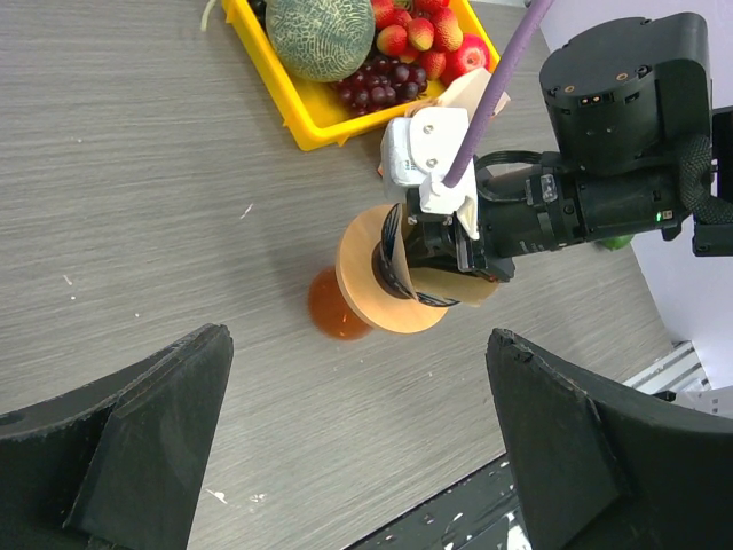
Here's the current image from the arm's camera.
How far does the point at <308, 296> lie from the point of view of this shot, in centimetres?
51.2 centimetres from the camera.

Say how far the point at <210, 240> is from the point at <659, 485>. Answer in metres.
Just about 0.472 metres.

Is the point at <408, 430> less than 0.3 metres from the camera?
no

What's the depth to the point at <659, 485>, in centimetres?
6.3 centimetres, roughly.

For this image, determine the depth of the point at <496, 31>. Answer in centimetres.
About 81.6 centimetres from the camera.

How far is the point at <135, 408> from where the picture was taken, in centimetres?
About 8.5 centimetres.

